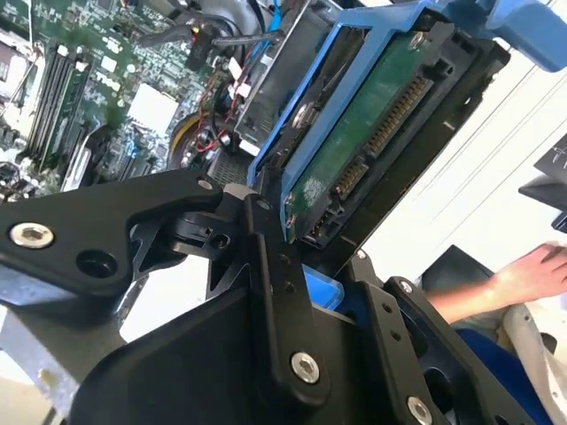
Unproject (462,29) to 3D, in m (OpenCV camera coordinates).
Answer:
(0.048, -0.048, 0.092)

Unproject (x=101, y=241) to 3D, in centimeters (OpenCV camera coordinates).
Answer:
(-3.7, 0.6, 7.1)

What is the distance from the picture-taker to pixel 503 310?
3.423 feet

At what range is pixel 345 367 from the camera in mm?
82

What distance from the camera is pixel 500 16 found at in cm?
7.9

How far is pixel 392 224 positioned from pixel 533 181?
0.30 meters

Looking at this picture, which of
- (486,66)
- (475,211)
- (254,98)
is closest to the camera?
(486,66)

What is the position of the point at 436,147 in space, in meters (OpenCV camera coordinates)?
(0.045, -0.018, 0.101)

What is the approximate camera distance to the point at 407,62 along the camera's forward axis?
0.10 metres

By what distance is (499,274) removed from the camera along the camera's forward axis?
802 mm

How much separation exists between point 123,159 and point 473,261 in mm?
766

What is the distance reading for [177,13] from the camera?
14.76 inches

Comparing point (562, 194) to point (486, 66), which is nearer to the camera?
point (486, 66)

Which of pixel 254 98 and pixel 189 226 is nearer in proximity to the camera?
pixel 189 226

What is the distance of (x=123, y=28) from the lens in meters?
0.37

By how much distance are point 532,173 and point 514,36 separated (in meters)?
0.66

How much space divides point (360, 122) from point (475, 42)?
0.04 m

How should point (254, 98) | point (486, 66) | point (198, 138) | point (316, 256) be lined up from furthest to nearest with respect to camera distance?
point (198, 138) → point (254, 98) → point (316, 256) → point (486, 66)

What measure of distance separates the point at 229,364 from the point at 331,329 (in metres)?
0.03

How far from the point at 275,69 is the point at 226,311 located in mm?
258

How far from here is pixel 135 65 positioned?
391 millimetres

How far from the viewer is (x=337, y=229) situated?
4.52 inches
